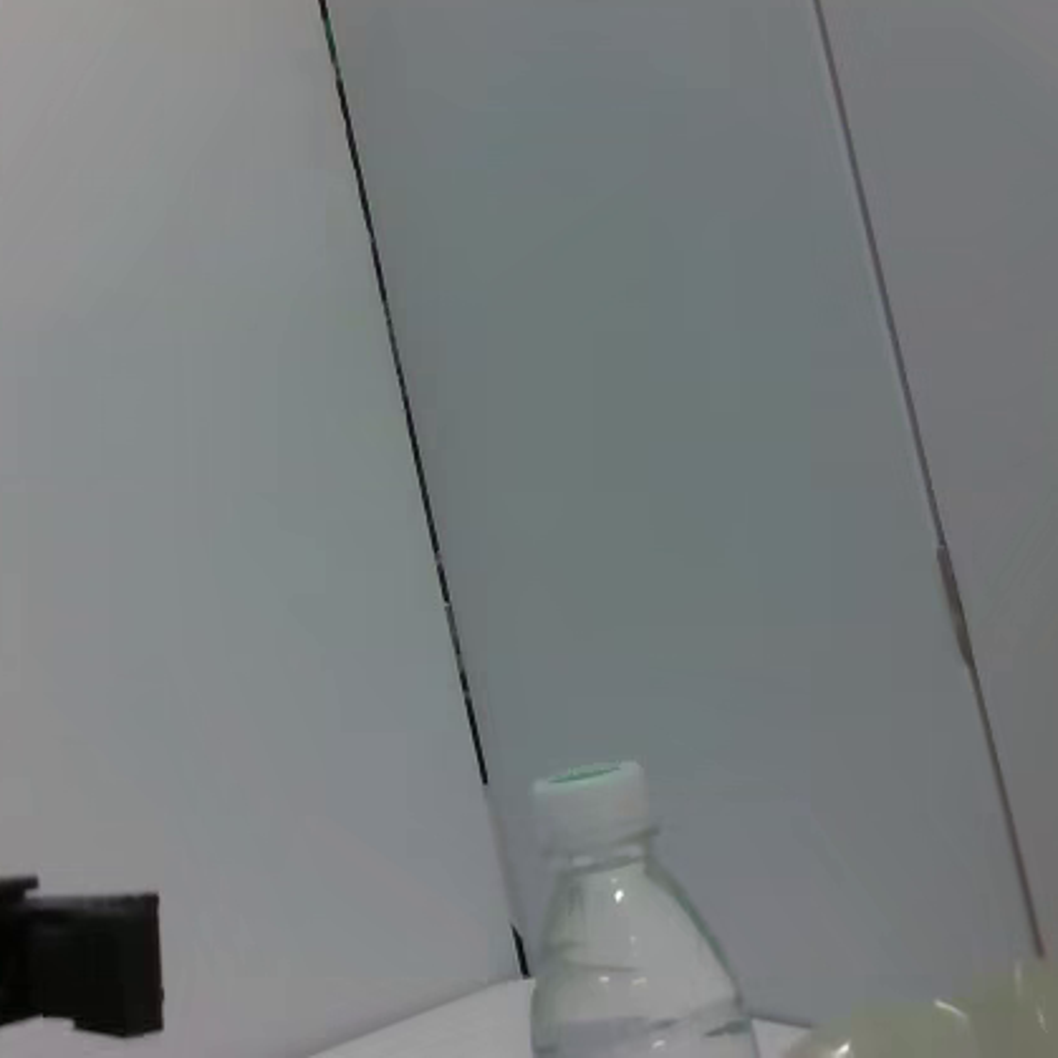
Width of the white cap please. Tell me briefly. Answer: Probably around 3.0 cm.
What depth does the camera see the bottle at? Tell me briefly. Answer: Around 39.6 cm.
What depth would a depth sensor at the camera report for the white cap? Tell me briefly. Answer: I'd estimate 40.7 cm.
